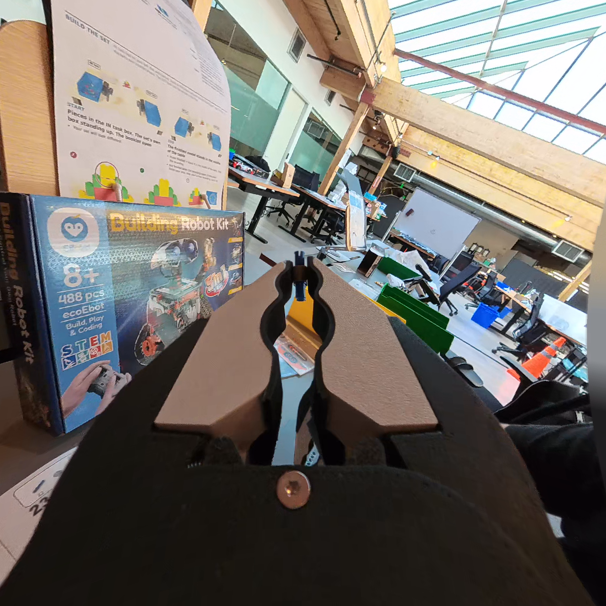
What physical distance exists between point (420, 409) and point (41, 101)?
0.41m

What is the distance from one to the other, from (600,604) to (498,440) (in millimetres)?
391

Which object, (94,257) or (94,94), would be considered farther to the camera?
(94,94)

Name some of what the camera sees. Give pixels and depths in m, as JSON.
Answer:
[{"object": "wooden stand", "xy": [25, 110], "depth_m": 0.264}, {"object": "small blue pin", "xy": [299, 284], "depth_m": 0.136}, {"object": "blue robot kit box", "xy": [122, 302], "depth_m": 0.313}, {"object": "yellow bin", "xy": [302, 311], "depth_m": 0.735}]

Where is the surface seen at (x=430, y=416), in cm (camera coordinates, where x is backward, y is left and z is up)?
(-6.7, -2.9, -2.6)

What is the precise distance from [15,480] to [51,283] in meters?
0.17

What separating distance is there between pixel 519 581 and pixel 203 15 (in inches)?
142.73

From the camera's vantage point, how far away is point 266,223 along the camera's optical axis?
4.72 m

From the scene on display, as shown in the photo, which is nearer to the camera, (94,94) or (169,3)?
(94,94)

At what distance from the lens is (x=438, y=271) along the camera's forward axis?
442.0 centimetres

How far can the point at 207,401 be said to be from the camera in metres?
0.07

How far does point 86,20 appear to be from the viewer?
282 mm

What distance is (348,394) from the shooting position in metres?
0.07

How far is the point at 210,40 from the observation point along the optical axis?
4039 millimetres

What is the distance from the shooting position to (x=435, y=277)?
274.3 cm

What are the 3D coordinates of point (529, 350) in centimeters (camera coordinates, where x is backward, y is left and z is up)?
(-417.6, -325.5, -66.2)

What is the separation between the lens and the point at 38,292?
24.1 centimetres

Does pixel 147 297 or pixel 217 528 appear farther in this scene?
pixel 147 297
